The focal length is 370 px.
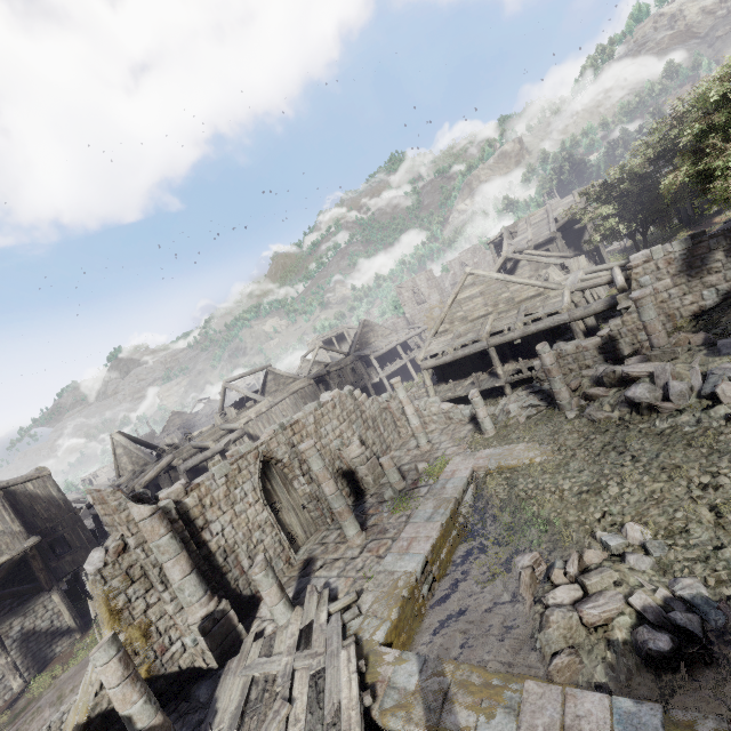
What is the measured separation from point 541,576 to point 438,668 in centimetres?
323

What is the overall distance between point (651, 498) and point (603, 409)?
4.60 metres

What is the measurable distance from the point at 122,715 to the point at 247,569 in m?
5.22

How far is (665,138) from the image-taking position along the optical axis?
2106 cm

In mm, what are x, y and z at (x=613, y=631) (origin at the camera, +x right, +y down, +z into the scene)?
(4410, 4714, 6488)

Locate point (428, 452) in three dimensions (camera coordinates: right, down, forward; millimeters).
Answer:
(3160, 4355, 18219)

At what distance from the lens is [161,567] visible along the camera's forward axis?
10.1 metres

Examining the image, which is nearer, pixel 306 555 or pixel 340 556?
pixel 340 556

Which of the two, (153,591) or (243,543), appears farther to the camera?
(243,543)

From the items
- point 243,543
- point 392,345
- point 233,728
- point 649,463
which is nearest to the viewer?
point 233,728

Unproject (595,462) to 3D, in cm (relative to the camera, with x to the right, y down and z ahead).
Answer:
(685, 287, 1088)

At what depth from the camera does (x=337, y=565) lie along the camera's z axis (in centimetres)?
1216

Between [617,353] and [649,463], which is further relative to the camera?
[617,353]

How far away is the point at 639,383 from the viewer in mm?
11570

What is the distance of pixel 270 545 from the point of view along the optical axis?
517 inches

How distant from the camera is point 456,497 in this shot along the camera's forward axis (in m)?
12.4

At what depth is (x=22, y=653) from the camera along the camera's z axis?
1683 cm

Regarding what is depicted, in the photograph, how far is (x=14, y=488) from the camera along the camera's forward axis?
18.5 metres

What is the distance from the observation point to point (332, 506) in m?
12.7

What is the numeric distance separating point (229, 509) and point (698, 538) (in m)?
12.5

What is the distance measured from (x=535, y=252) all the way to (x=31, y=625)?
40.6 meters

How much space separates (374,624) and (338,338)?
190ft

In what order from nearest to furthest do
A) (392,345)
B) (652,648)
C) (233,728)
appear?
1. (652,648)
2. (233,728)
3. (392,345)
